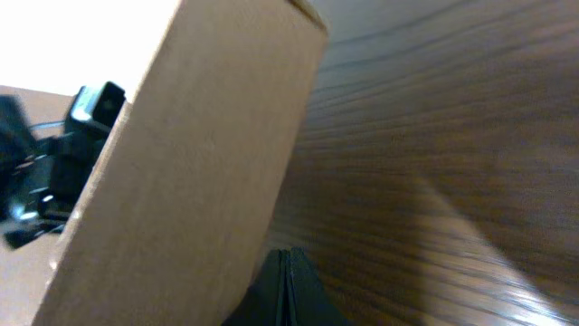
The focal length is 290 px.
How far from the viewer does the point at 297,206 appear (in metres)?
0.187

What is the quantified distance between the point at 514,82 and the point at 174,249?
113mm

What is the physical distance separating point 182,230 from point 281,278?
27 mm

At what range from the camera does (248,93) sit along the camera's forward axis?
7.1 cm

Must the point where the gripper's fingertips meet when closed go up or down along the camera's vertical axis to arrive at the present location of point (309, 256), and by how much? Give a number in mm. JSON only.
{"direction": "down", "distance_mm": 21}

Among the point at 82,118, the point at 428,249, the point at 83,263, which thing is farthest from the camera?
the point at 82,118

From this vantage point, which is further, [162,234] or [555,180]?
[555,180]

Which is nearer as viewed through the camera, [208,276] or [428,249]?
[208,276]

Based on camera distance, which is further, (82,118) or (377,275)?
(82,118)

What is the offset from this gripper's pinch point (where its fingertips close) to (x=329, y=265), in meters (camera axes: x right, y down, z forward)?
(0.024, 0.022, 0.065)

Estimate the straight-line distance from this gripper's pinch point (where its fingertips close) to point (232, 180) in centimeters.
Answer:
4.2

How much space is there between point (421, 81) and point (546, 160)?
0.174 feet

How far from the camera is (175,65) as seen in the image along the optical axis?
62 mm

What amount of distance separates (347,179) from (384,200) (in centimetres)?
2.4

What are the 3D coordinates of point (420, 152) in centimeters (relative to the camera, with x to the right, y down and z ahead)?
(5.5, -0.4, 12.1)

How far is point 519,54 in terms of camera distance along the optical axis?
95mm

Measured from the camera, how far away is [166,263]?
61 millimetres

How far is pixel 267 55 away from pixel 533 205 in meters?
0.092

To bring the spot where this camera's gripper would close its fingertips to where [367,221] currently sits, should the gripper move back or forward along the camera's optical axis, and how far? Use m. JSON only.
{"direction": "forward", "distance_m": 0.046}

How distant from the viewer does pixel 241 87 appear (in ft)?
0.231

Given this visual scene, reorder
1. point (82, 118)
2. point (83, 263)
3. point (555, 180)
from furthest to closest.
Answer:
1. point (82, 118)
2. point (555, 180)
3. point (83, 263)

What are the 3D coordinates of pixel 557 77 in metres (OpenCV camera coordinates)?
(0.081, -0.025, 0.087)

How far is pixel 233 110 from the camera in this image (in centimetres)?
6.9

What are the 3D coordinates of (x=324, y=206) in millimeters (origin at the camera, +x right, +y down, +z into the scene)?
(21, 26, 166)

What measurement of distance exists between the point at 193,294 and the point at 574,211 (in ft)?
0.343

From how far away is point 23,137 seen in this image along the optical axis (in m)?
0.250

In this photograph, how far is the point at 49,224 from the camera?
0.767 ft
